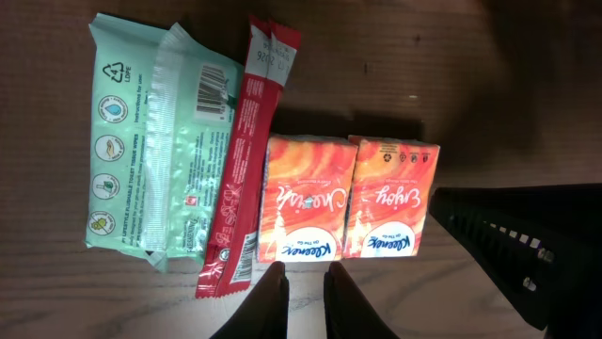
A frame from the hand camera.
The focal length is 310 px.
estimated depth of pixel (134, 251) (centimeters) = 16.5
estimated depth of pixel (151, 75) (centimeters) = 14.3
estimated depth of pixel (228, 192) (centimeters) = 15.9
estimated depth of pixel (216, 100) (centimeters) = 15.2
